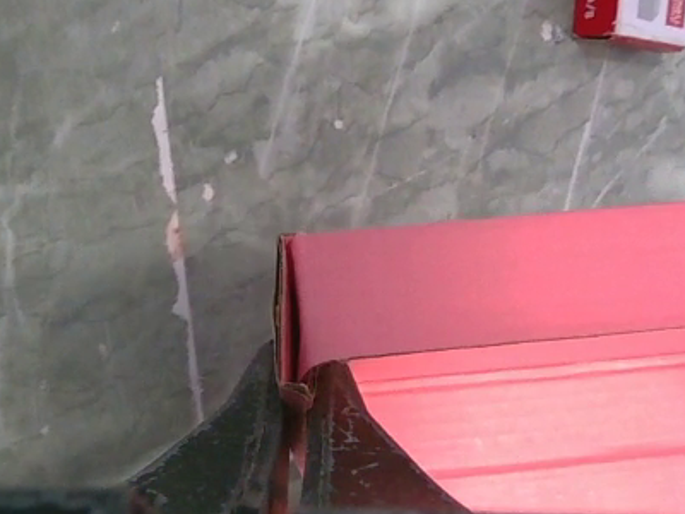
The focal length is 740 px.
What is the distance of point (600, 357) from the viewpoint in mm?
181

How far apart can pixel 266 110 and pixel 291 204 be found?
0.02 m

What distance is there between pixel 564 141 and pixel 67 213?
0.478ft

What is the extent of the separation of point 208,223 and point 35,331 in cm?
4.2

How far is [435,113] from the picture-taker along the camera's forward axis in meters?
0.19

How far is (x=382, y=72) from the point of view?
18.0 centimetres

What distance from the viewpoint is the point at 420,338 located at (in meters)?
0.10

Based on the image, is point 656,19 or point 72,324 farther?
point 656,19

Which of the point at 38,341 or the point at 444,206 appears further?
the point at 444,206

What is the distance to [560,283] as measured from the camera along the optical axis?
0.361 ft

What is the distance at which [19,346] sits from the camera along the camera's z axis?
14.2 centimetres

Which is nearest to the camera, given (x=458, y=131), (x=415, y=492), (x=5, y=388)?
(x=415, y=492)

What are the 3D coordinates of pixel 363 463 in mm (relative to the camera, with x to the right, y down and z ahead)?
(3, 24, 87)

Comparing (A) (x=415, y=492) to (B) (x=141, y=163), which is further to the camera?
(B) (x=141, y=163)

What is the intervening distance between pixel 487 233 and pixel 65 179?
0.265 feet

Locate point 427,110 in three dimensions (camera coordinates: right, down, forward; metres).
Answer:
(0.022, -0.037, 0.190)

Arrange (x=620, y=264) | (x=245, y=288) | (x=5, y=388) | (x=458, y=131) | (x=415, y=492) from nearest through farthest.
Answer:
(x=415, y=492), (x=620, y=264), (x=5, y=388), (x=245, y=288), (x=458, y=131)

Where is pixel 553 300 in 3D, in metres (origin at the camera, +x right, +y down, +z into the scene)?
(0.031, 0.006, 0.108)

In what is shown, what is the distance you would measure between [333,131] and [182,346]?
0.06m

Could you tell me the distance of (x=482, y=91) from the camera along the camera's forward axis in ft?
0.66

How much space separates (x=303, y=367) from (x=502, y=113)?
0.410ft

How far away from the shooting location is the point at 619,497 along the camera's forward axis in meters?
0.18

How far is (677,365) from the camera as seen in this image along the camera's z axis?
0.18m
